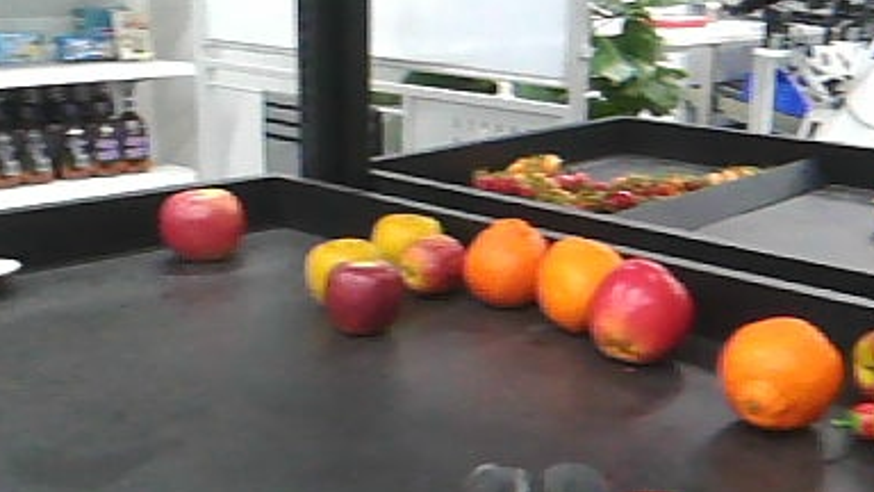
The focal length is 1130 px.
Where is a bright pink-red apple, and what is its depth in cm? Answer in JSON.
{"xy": [642, 310], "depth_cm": 101.4}
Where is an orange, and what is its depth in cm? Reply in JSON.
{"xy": [779, 367], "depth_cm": 87.2}
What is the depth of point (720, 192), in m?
1.624
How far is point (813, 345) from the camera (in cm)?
88.3
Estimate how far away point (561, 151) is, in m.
1.986
